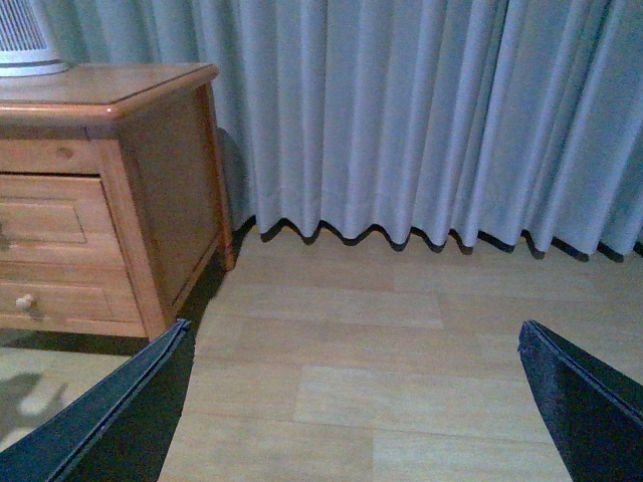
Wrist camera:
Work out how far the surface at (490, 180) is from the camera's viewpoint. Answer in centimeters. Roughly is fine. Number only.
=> 107
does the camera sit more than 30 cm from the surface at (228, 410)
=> yes
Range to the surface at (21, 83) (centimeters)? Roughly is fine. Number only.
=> 62
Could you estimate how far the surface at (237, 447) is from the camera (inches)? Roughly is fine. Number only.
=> 25
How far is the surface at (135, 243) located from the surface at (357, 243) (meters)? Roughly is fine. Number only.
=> 0.69
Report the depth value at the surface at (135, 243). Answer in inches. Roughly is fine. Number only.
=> 24
